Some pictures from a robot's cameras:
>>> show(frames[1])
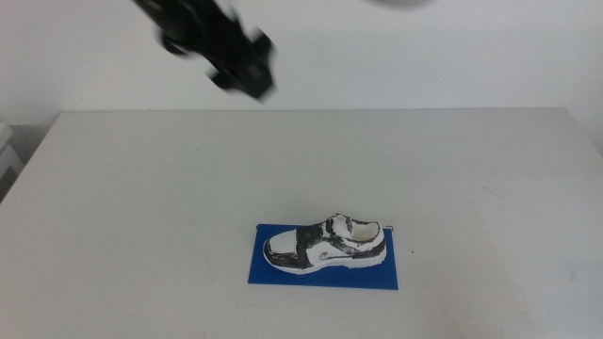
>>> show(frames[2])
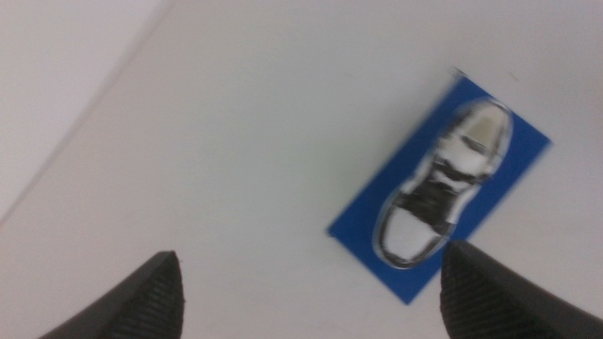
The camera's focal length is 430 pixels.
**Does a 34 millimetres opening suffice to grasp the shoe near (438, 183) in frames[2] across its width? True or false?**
False.

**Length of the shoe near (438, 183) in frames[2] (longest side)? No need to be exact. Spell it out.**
One hundred fifty-five millimetres.

